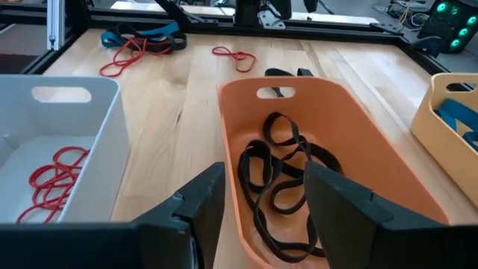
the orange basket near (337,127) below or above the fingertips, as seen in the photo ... above
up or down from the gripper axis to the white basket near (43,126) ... down
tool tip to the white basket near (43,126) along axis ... 167 mm
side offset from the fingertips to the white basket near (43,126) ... left by 235 mm
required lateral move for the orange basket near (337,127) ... right
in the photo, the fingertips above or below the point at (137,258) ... above
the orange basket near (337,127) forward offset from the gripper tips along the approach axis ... 169 mm
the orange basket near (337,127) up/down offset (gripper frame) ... down by 36 mm
